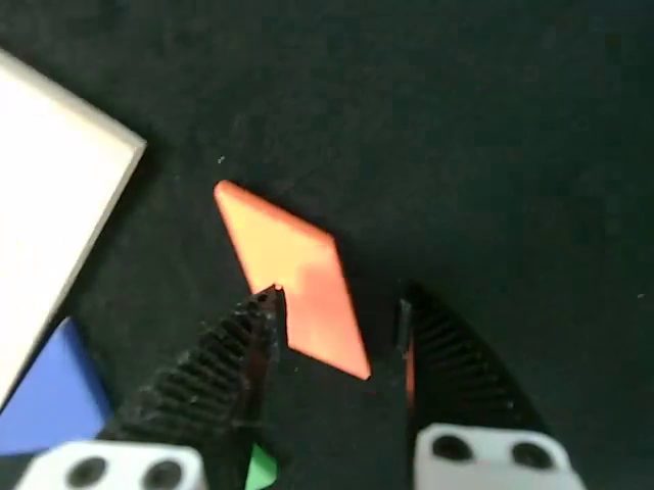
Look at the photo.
Work out how far the orange parallelogram at (291, 266) is from the camera's viewpoint. (Unit: meters)
Roughly 0.139 m.
how far is it the orange parallelogram at (291, 266) to the surface at (468, 189)
(Unit: meters)
Roughly 0.056 m.
In terms of distance to the camera, which is greater: the surface at (579, 331) or the surface at (468, 189)?
The surface at (579, 331).
What is the distance between the camera and the surface at (41, 65) in meters?
Roughly 0.117 m.
What's the as-the-crow-flies distance from the surface at (579, 331) to the surface at (605, 459) in meters?
Roughly 0.067 m.
